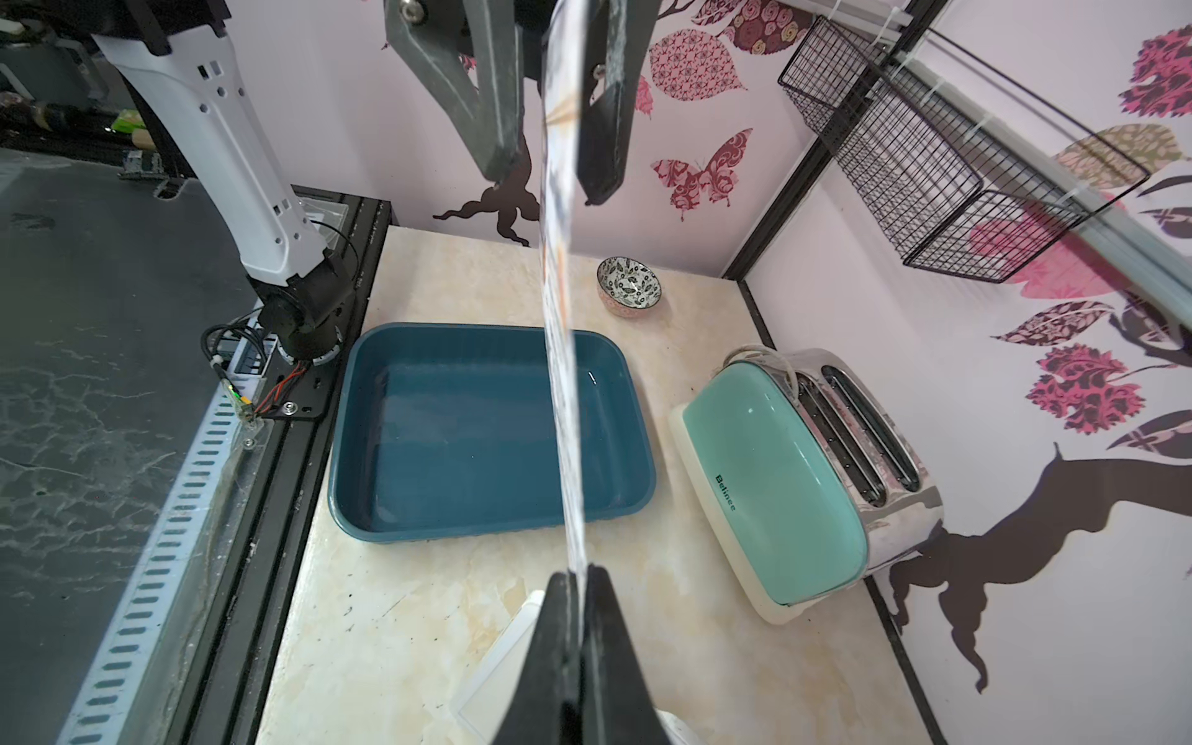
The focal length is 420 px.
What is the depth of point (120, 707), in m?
0.334
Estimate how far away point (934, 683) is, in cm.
53.2
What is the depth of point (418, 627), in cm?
41.7
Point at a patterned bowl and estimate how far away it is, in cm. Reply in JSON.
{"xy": [631, 288], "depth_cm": 77.8}
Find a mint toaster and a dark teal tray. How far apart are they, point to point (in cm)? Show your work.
Mint toaster: pixel (817, 492), depth ≈ 42.4 cm
Dark teal tray: pixel (444, 454), depth ≈ 51.9 cm
Offset across the image ≈ 41.0 cm
Depth offset = 51.9 − 42.4 = 9.5 cm
Distance = √(offset across the image² + depth offset²) = √(41.0² + 9.5²) = 42.1 cm
